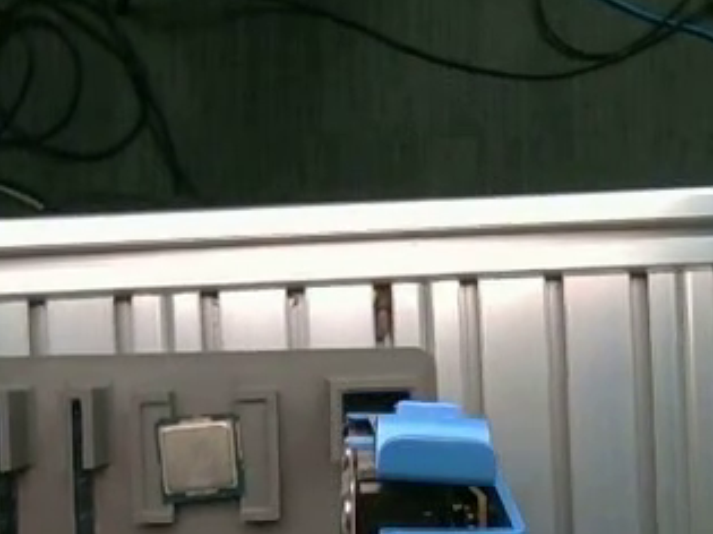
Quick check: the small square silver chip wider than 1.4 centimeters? yes
